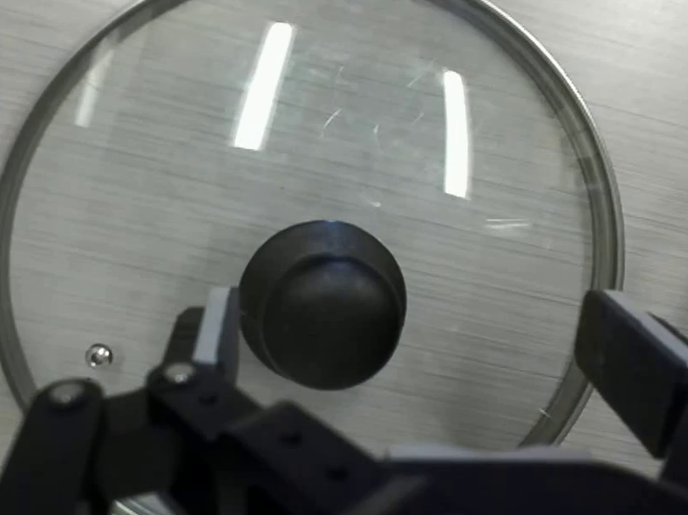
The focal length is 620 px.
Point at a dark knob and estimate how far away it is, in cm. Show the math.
Location: (320, 284)
Opposite edges: (322, 221), (322, 389)
Span in the image = 389 - 221 = 168 px
Real span ≈ 5.6 cm
Depth = focal length · real span / span in the image = 620 · 5.6 / 168 = 20.7 cm
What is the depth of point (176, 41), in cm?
23.4
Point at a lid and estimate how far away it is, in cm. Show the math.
Location: (312, 86)
Opposite edges: (11, 153), (622, 238)
Span in the image = √((622 - 11)² + (238 - 153)²) = 617 px
Real span ≈ 24.4 cm
Depth = focal length · real span / span in the image = 620 · 24.4 / 617 = 24.5 cm
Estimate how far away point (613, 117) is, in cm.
25.1
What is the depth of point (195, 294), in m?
0.251
